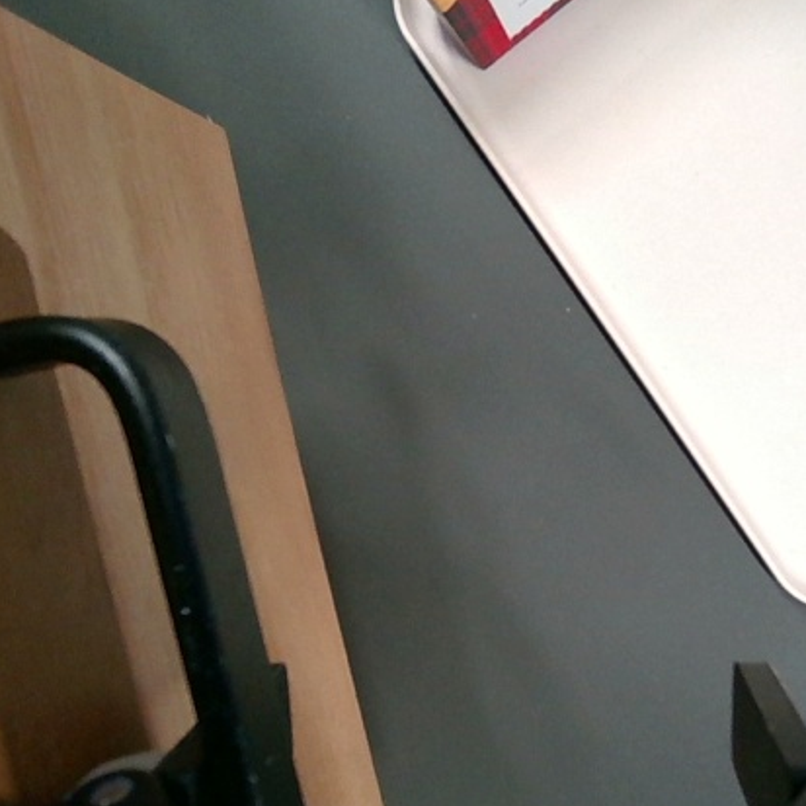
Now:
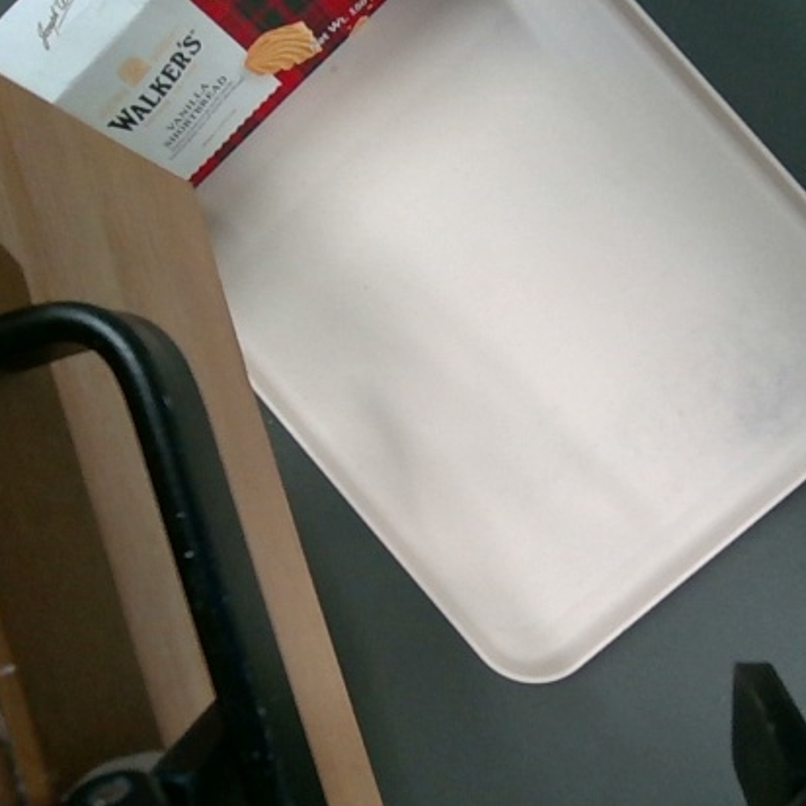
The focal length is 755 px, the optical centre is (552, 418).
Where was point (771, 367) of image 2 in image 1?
out of view
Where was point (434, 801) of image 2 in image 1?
[695, 716]
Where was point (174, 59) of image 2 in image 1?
out of view
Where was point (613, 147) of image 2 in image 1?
out of view
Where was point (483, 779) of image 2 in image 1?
hidden
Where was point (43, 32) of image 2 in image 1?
out of view
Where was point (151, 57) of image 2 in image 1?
out of view
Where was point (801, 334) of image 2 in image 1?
out of view
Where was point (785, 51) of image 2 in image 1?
out of view
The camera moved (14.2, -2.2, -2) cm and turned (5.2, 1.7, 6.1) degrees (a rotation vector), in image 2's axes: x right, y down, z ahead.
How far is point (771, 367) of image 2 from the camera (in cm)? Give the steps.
Match in image 1: out of view, so can't triangulate
Estimated depth ~ 36.9 cm
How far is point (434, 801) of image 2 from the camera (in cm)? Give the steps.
Match in image 1: (695, 716)
Lens distortion: small
Without the rotation = (695, 716) rotated by (-5.2, -1.7, -6.1) degrees = (713, 780)
Parallax in x = 713 - 434 = 279 px
Pixels from centre = 713 - 552 = 161 px
Depth = (focal length * move right - pixels from centre * move ahead) / parallax = (755 * 14.2 - 161 * (-2)) / 279 = (10721 - (-322)) / 279 = 11043 / 279 = 39.6 cm
